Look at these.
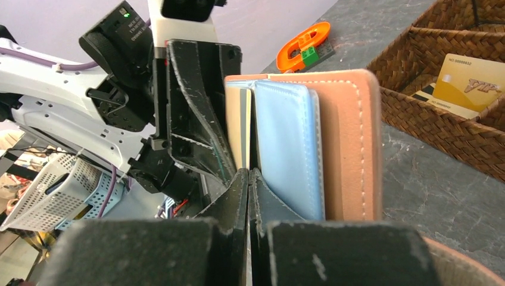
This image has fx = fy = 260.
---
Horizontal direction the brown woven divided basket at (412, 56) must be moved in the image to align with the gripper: left.
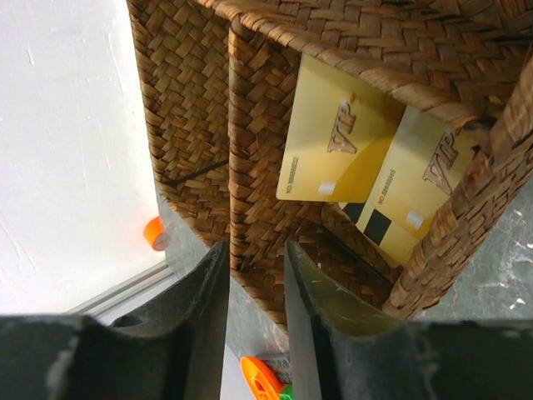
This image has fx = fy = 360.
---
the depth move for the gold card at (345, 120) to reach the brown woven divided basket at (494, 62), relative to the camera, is closer
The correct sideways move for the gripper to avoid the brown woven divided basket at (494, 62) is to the left.
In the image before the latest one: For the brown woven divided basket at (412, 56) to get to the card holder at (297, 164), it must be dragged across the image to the left.
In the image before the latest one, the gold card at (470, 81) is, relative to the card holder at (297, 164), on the right.
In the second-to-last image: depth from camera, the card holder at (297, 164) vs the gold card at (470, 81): closer
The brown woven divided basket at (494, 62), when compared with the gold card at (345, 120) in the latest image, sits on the right.
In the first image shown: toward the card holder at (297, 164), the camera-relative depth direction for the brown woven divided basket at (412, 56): closer
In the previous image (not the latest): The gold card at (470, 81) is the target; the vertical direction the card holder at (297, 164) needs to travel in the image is up.
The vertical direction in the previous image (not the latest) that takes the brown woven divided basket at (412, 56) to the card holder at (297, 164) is down.
